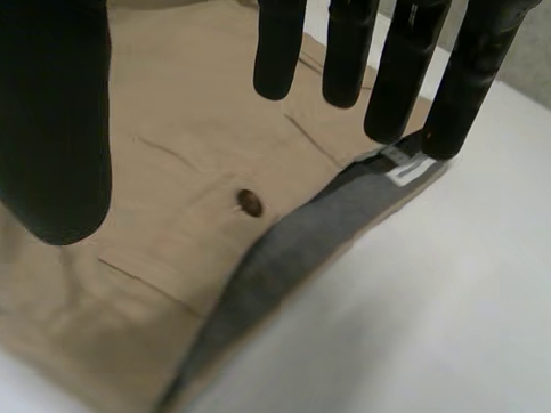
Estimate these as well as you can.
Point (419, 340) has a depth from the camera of 28.6 cm.
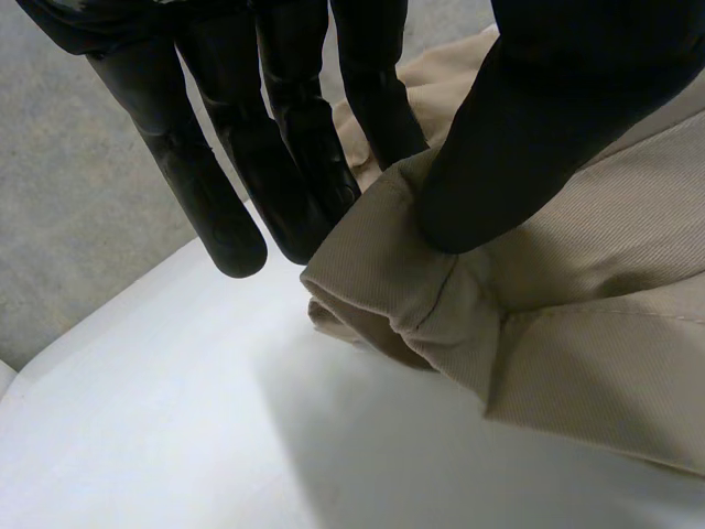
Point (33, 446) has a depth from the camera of 33.6 cm.
